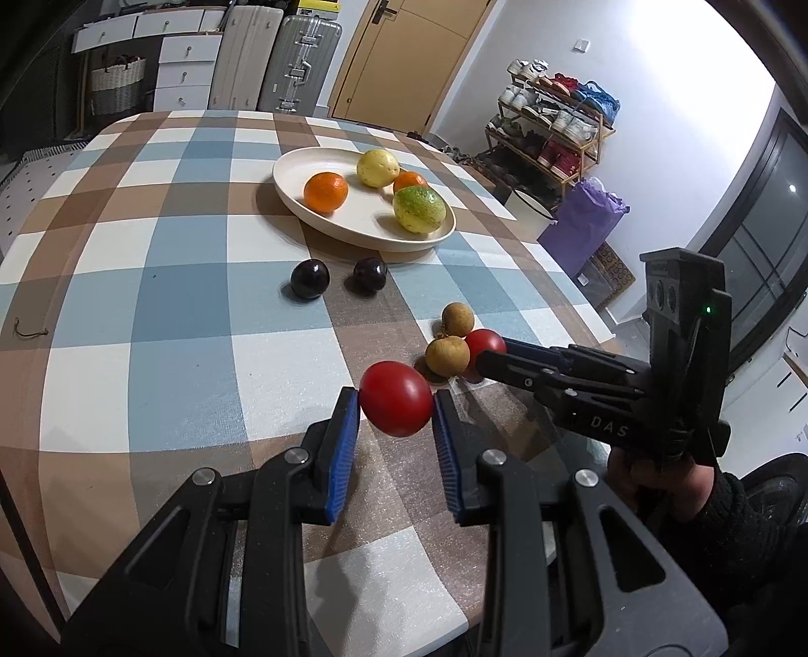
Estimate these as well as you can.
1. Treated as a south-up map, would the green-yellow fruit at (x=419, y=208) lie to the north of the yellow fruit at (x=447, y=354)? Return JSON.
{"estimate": "no"}
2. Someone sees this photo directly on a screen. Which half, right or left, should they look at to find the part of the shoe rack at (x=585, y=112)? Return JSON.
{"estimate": "right"}
